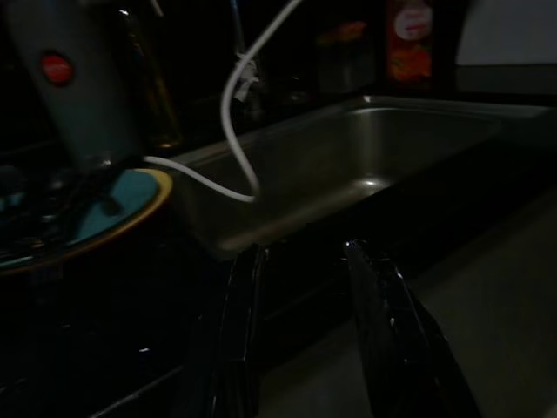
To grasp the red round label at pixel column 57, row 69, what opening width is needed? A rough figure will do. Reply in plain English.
The red round label at pixel column 57, row 69 is roughly 37 mm across.
